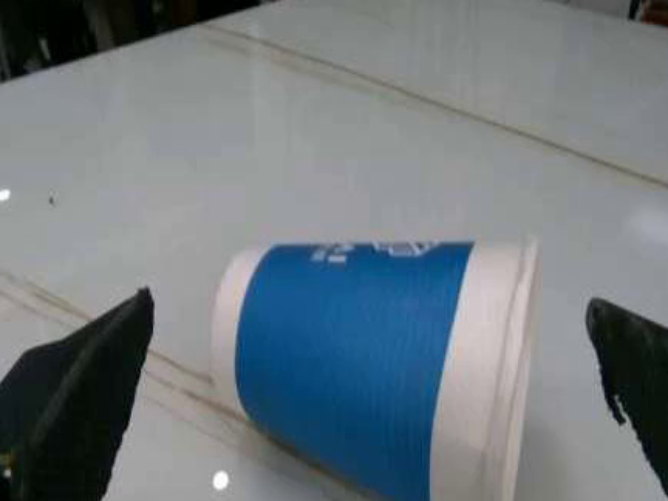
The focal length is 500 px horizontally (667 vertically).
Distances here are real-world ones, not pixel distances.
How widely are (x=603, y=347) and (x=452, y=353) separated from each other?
4.8cm

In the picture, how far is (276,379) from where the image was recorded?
183mm

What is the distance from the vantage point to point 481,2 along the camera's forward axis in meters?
0.725

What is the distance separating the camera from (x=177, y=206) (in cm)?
36.7

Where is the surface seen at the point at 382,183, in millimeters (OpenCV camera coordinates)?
(36, -37, 384)

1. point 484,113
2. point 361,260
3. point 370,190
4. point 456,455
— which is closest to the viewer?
point 456,455

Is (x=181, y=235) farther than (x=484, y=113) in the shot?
No

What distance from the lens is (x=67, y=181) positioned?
0.398 m

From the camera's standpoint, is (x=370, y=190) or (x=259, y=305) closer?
(x=259, y=305)

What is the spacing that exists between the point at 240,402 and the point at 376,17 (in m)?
0.565

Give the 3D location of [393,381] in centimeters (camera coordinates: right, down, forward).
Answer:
(1.9, 3.2, 16.0)

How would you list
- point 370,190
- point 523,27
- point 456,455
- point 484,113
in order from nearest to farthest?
point 456,455 < point 370,190 < point 484,113 < point 523,27

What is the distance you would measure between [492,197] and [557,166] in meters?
0.068

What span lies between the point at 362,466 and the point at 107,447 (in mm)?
100

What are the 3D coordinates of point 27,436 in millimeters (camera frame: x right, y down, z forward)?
(-45, 20, 70)

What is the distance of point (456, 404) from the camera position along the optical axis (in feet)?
0.492

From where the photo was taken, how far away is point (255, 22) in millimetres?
683

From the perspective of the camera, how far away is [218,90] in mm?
519

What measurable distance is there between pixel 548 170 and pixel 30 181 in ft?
1.341

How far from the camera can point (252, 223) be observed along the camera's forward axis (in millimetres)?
350

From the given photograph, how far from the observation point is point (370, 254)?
0.188 meters

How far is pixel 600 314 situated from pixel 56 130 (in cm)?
48.2

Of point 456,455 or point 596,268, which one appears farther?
point 596,268
